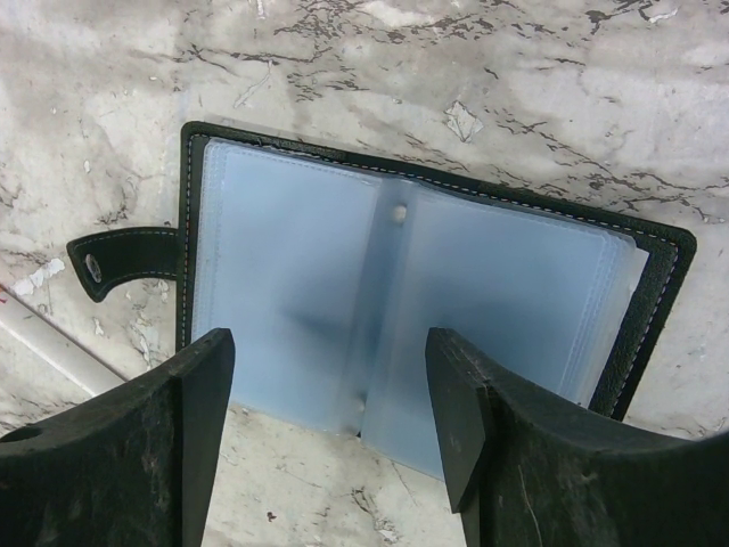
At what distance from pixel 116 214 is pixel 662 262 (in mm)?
190

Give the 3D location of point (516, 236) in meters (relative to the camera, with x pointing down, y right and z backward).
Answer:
(-0.010, 0.041, -0.134)

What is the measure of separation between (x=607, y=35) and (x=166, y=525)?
0.157 m

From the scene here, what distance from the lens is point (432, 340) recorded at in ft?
0.478

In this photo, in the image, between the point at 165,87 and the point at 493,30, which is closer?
the point at 493,30

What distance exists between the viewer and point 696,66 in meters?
0.130

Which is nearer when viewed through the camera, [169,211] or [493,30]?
[493,30]

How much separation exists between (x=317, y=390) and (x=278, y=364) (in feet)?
0.050

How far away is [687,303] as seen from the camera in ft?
0.485

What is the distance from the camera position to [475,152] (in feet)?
0.493

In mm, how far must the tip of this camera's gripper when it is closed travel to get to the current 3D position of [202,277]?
49

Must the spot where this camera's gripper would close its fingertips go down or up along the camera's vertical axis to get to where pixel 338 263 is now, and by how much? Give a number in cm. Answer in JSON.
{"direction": "up", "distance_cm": 2.2}

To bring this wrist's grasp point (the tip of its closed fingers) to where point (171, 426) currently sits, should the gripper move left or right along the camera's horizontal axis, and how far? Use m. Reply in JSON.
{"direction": "left", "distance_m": 0.027}

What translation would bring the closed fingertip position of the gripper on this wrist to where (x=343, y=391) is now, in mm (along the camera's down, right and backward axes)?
(19, 3, -11)

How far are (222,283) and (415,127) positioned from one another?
0.257 ft

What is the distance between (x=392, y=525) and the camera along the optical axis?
0.203 m

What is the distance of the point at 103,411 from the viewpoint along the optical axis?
0.082 metres

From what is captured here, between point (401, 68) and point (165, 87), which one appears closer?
point (401, 68)

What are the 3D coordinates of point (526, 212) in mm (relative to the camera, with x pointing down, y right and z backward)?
(-16, 44, -134)

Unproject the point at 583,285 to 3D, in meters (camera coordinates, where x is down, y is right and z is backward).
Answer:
(0.003, 0.058, -0.133)

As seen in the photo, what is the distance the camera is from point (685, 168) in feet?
0.451

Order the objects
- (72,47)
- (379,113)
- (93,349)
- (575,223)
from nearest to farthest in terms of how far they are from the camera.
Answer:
1. (575,223)
2. (379,113)
3. (72,47)
4. (93,349)

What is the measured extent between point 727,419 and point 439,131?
127 mm

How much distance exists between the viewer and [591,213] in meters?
0.146

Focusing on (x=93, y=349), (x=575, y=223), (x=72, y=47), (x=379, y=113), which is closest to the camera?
(x=575, y=223)

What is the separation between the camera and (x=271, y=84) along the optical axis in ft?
0.526

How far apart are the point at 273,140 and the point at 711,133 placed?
0.127 metres
